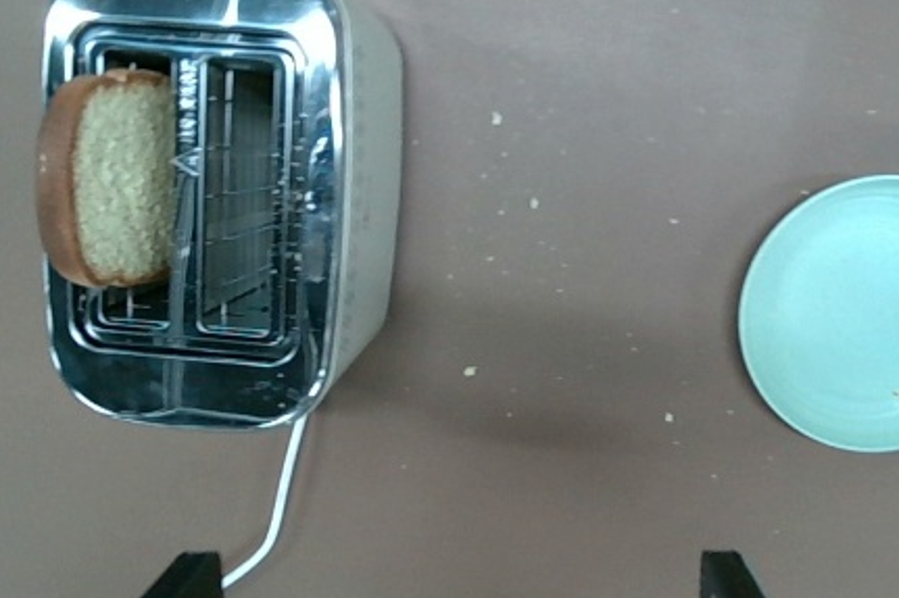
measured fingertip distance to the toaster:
286 mm.
